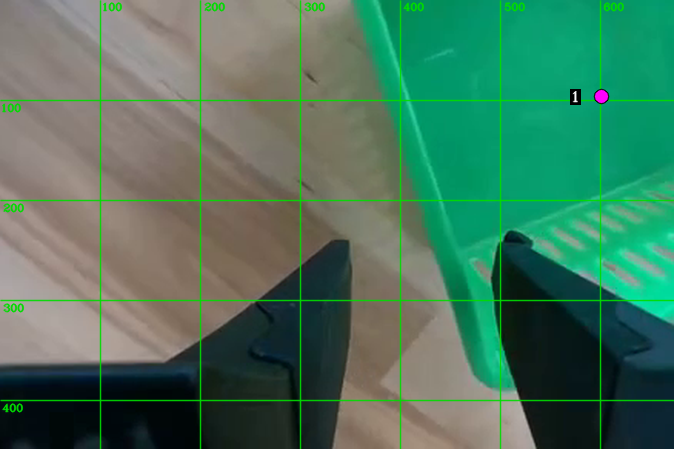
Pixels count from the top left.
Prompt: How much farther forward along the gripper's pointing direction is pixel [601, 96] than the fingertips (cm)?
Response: 7.2

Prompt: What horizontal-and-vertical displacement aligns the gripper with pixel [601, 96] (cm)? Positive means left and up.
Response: (-6.5, 2.1)

